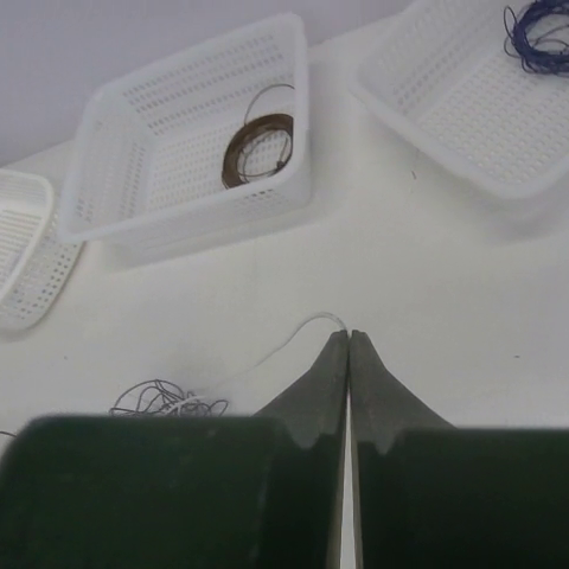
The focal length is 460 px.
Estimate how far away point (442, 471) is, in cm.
3.0
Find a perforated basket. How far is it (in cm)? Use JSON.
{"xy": [20, 266], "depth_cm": 60.5}
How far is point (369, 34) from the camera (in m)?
0.67
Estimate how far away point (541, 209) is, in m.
0.48
